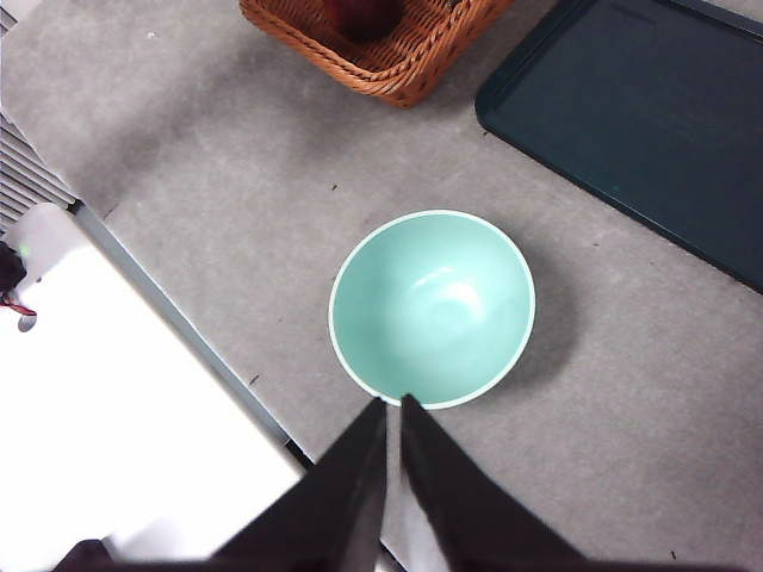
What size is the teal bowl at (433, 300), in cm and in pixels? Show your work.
Physical size ≈ 12.3 cm
Opposite edges: (329, 309), (533, 309)
Size in the image = 533 − 329 = 204 px
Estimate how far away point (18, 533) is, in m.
0.387
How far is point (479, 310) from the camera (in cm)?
35.2
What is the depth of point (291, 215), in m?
0.422
